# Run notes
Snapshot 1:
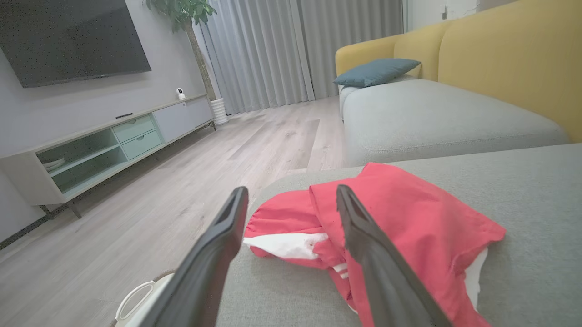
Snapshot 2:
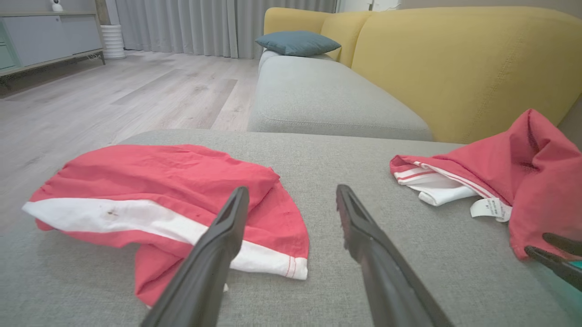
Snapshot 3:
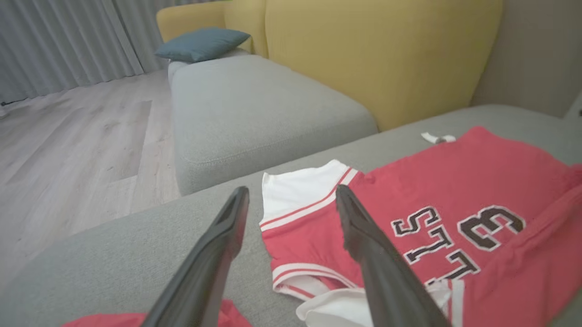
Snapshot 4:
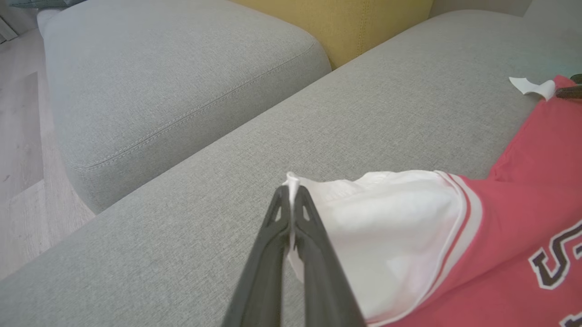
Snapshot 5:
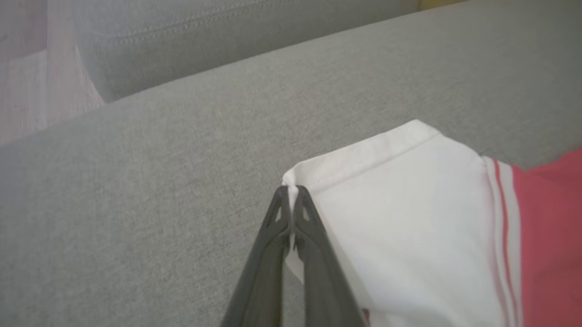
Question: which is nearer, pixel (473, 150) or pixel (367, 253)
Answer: pixel (367, 253)

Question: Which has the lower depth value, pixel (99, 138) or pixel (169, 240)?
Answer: pixel (169, 240)

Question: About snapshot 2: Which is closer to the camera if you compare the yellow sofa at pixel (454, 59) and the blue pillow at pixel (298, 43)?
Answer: the yellow sofa

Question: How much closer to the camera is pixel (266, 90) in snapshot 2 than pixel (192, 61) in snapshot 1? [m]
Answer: 2.48 meters

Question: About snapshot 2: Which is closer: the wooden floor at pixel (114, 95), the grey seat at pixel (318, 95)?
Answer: the grey seat

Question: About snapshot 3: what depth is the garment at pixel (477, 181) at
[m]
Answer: 0.30 meters

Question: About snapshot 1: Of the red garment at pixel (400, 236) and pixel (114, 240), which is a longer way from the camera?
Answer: pixel (114, 240)

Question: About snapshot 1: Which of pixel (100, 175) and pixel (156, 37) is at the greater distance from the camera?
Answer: pixel (156, 37)

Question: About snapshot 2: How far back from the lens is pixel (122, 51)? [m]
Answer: 2.62 meters

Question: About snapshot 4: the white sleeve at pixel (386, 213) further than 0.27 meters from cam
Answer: no

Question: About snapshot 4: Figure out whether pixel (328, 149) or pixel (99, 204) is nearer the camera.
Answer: pixel (328, 149)

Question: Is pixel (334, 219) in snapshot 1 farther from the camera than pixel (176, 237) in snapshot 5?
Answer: yes

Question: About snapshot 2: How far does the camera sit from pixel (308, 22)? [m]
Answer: 2.43 meters

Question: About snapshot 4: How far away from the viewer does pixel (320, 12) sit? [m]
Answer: 0.49 meters

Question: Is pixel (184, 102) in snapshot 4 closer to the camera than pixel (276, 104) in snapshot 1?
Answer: yes

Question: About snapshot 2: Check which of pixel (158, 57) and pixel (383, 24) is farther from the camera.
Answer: pixel (158, 57)

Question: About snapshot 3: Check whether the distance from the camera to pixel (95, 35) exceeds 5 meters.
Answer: no

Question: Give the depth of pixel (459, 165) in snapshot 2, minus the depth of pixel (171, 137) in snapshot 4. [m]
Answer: -0.05 meters

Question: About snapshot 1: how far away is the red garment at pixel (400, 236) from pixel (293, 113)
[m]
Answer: 2.96 meters

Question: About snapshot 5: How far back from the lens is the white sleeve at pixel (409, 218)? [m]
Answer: 0.12 meters

